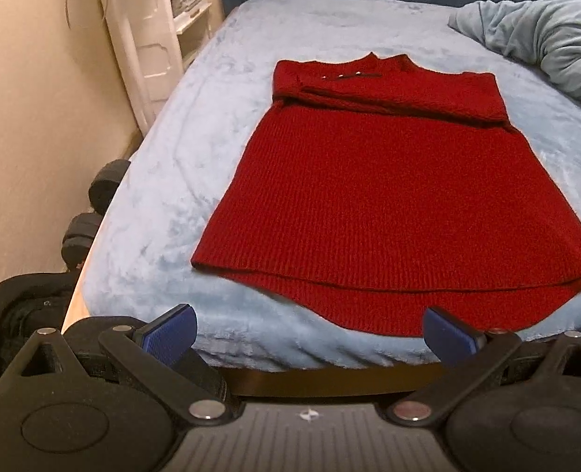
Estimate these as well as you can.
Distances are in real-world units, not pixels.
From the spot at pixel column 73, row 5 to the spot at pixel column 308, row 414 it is 1.229 m.
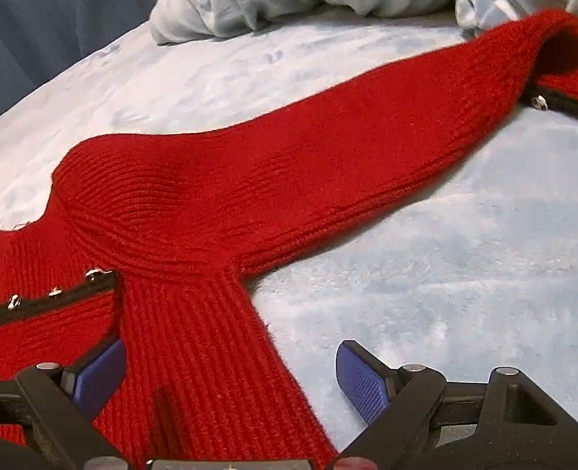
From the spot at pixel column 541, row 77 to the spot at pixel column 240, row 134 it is 0.228 m.
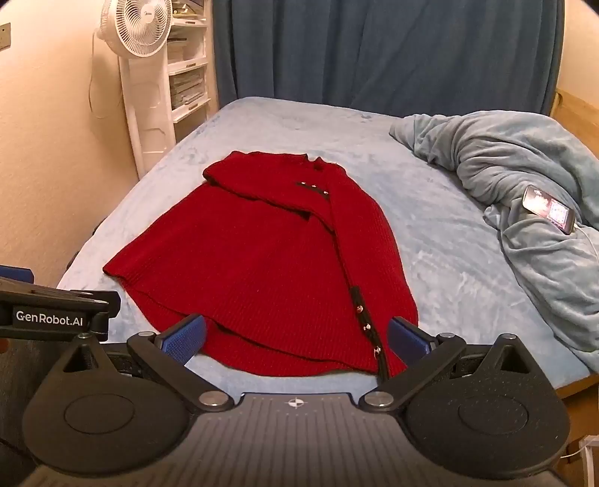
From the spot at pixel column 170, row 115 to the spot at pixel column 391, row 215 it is 1.057 m.
